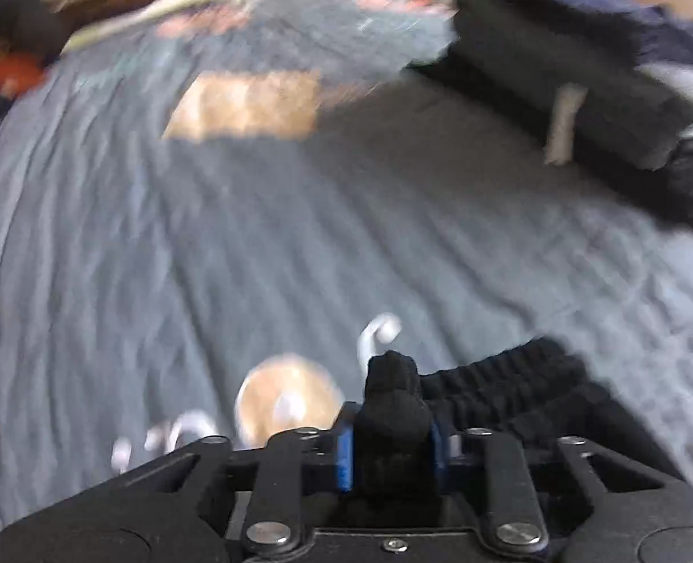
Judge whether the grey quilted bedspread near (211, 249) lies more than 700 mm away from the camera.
No
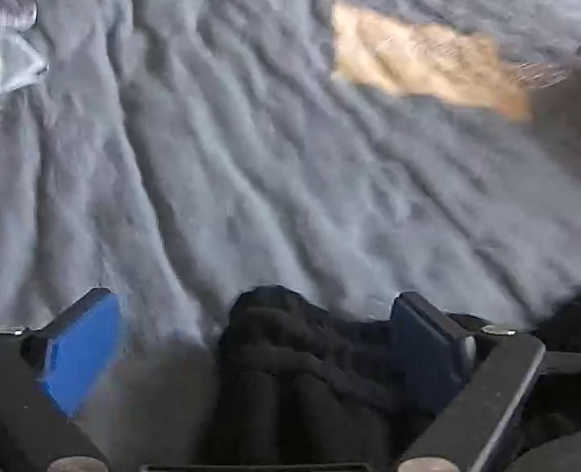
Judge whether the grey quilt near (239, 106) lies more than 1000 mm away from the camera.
No
